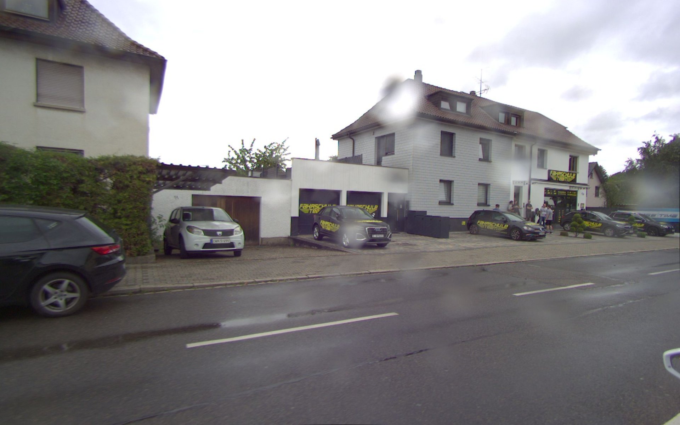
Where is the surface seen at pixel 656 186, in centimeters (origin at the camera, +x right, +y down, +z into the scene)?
(2677, -234, 2976)

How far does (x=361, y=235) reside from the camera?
1254 cm

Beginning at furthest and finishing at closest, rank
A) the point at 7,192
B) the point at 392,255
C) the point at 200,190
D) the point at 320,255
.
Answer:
the point at 200,190 → the point at 392,255 → the point at 320,255 → the point at 7,192

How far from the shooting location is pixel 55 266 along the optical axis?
487 cm

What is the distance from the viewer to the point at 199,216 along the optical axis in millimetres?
10031

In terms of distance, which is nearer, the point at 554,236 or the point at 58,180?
the point at 58,180

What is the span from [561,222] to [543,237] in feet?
30.3

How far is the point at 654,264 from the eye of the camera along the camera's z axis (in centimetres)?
1114

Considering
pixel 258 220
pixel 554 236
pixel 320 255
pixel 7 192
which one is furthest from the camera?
pixel 554 236

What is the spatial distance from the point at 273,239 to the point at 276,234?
0.92 ft

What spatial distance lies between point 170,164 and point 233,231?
7.52 feet

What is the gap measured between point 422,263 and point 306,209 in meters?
8.69

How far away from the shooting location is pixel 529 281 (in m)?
8.03

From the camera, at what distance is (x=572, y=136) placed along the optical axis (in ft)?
99.1

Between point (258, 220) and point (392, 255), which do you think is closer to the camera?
point (392, 255)

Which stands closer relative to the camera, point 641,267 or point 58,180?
point 58,180

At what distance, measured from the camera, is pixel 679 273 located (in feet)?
31.6

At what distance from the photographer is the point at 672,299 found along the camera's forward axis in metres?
6.55

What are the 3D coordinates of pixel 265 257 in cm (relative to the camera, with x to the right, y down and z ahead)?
(-209, 110, 949)

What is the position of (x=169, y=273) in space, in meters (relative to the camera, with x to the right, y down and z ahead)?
(-3.60, 1.17, 7.26)

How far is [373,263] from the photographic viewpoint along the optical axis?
9512mm

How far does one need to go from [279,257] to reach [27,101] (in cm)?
1012

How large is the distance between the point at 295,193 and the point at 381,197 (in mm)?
5192
